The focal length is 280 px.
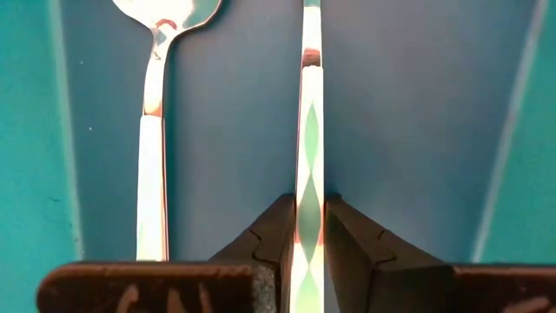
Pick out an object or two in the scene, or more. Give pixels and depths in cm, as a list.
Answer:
- silver-handled spoon [306, 130]: 9.7 cm

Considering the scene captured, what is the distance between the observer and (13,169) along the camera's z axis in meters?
0.109

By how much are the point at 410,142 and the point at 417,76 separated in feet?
0.076

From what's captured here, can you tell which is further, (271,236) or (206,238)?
(206,238)

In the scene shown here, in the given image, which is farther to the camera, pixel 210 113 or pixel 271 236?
pixel 210 113

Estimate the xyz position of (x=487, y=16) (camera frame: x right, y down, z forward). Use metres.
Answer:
(0.070, -0.048, 0.094)

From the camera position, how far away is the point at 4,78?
0.334 feet

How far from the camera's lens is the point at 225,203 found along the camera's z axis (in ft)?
0.358

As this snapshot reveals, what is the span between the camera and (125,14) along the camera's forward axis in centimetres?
9.6

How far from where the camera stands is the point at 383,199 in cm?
10.8

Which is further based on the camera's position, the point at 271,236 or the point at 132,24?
the point at 132,24

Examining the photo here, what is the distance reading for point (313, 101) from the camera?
0.096 metres

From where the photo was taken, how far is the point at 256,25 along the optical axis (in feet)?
0.316

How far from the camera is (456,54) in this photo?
0.319 ft

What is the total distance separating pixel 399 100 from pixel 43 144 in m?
0.135

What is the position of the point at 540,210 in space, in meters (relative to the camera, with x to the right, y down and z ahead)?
(0.099, 0.020, 0.107)

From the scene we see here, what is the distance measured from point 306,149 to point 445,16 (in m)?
0.065

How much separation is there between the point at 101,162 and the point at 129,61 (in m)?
0.040
